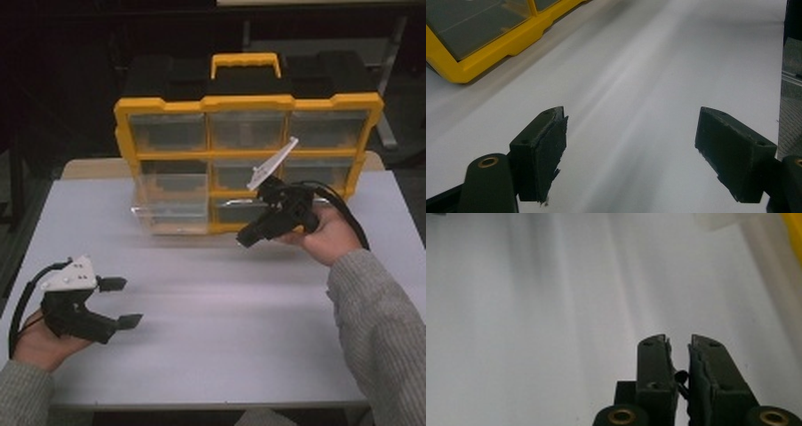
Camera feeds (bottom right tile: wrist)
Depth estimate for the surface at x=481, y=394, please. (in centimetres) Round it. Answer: 27
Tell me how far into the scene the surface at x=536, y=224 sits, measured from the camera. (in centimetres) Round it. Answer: 34
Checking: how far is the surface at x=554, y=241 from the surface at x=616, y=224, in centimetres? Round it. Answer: 6
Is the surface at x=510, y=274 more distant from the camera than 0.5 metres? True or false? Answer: false
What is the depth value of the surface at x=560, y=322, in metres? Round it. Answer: 0.28
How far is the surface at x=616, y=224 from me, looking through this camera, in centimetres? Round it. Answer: 31
